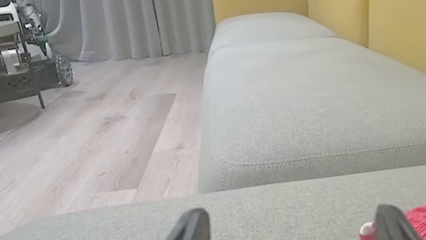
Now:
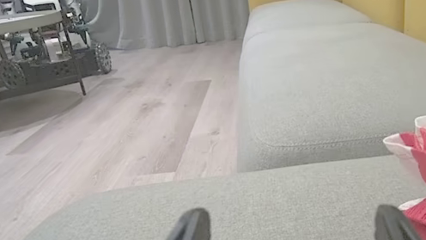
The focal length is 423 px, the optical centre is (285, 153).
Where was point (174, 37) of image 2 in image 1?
[139, 49]
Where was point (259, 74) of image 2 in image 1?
[223, 89]
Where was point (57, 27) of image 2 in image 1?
[15, 38]
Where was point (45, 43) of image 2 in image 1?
[2, 55]
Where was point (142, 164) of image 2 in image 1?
[101, 181]
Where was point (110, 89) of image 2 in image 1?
[70, 102]
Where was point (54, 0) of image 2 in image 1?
[12, 10]
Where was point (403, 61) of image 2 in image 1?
[367, 76]
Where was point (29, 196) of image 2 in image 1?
out of view
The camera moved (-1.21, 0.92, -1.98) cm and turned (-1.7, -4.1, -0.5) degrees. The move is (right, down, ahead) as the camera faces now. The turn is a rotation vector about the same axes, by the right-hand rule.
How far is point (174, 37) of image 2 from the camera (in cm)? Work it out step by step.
In image 1: (139, 49)
Lens distortion: small
Without the rotation = (139, 49) rotated by (1.7, 4.1, 0.5) degrees = (172, 37)
Disparity in x = 172 - 174 = -2 px, too small to triangulate
Depth: about 382.3 cm
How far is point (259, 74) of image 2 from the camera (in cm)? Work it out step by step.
In image 1: (223, 89)
Lens distortion: small
Without the rotation = (223, 89) rotated by (1.7, 4.1, 0.5) degrees = (254, 76)
Disparity in x = 254 - 259 = -5 px, too small to triangulate
Depth: about 102.7 cm
